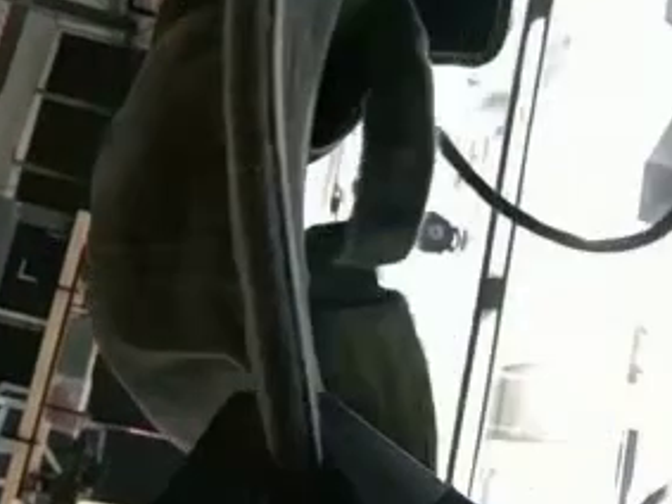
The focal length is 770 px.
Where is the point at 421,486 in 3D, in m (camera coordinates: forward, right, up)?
(0.076, 0.008, -0.023)

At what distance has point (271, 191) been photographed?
0.086m

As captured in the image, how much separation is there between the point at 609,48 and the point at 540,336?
108.8cm

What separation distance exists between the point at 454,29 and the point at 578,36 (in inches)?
123.13

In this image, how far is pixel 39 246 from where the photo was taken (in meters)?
2.923

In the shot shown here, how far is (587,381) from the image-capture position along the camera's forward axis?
3057 millimetres

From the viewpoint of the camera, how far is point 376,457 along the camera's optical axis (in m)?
0.082

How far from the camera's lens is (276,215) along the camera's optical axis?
8.6 centimetres

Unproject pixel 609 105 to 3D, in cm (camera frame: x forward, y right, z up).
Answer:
(300.4, 97.0, 52.3)

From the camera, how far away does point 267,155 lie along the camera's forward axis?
0.087 m

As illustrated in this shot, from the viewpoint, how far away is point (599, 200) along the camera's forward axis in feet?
9.573

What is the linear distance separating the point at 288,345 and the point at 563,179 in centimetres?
305.4

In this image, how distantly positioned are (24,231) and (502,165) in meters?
1.865

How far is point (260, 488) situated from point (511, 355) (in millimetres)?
3024

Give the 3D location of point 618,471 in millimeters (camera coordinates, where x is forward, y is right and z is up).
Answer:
(2451, 847, -672)

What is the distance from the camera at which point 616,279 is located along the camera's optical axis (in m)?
3.079

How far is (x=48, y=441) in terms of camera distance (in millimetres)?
2940
